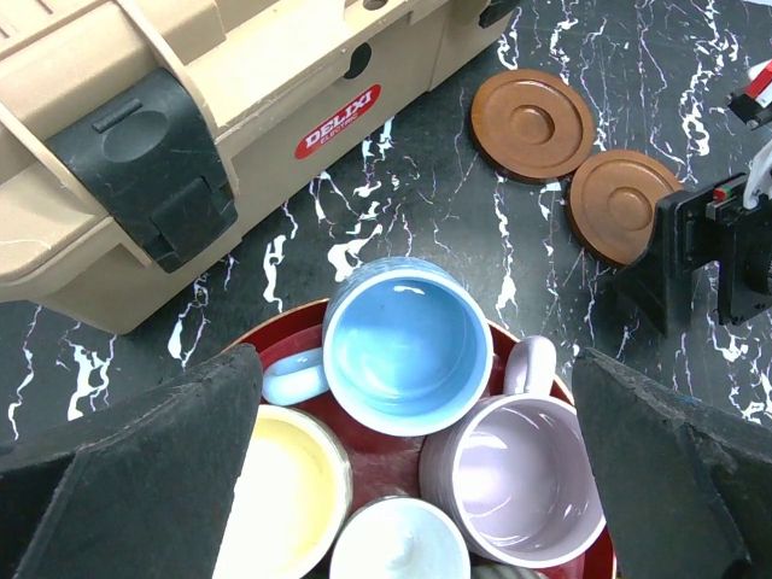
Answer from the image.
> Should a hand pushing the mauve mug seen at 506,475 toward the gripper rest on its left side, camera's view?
no
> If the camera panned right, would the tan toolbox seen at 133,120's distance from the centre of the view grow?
yes
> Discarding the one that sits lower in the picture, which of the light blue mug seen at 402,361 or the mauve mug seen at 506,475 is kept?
the light blue mug
